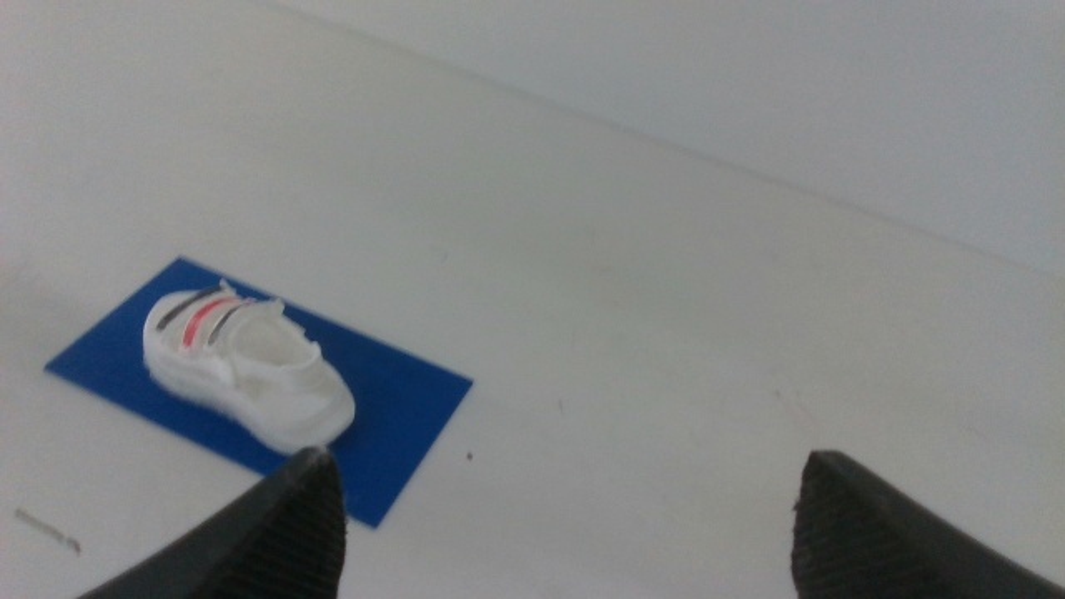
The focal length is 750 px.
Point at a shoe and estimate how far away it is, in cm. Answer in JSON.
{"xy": [230, 356], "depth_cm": 35.3}
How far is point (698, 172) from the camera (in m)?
0.60
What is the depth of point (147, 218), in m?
0.48
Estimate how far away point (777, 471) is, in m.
0.40
